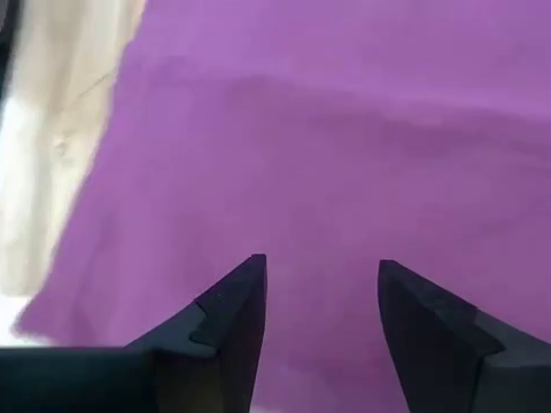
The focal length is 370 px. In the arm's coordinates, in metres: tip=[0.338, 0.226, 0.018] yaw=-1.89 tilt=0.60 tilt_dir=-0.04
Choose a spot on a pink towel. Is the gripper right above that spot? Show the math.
Pink towel: at (346, 133)
Spot straight below the gripper: (330, 274)
Offset right in the image: about 0.006 m
Offset up in the image: about 0.052 m
Image right, in the arm's axes = (cos(yaw), sin(yaw)) = (cos(-1.89), sin(-1.89)) = (-0.314, -0.949)
Image up, in the arm's axes = (-sin(yaw), cos(yaw)) = (0.949, -0.314)
Move = offset right * image right + offset up * image up = 0.006 * (-0.314, -0.949) + 0.052 * (0.949, -0.314) = (0.047, -0.022) m
Target = tip + move = (0.338, 0.226) + (0.047, -0.022) = (0.385, 0.204) m
Distance to move = sqrt(0.047^2 + (-0.022)^2) = 0.052 m
Lined up (within 0.02 m)? 0.052 >= 0.02, so no
